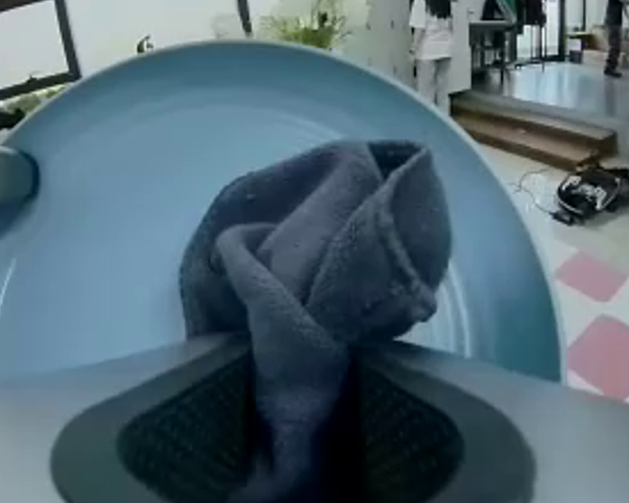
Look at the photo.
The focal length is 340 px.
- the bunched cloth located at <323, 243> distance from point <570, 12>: 6697 millimeters.
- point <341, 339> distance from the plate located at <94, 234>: 130 millimeters.
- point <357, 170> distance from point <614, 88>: 4656 millimeters.
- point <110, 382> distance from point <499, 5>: 4945 millimeters.
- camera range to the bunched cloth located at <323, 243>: 97 millimeters.
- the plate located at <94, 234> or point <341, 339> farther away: The plate located at <94, 234>.
